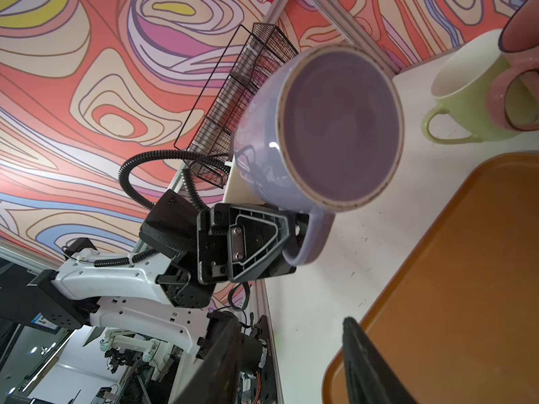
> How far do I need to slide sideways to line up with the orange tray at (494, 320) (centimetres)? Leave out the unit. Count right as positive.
+19.4
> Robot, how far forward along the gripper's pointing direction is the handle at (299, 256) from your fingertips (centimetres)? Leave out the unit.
5.6
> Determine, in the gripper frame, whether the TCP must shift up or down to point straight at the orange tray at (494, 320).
down
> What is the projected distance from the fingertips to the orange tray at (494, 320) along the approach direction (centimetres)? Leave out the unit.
7.6
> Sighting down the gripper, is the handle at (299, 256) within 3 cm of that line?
Yes.
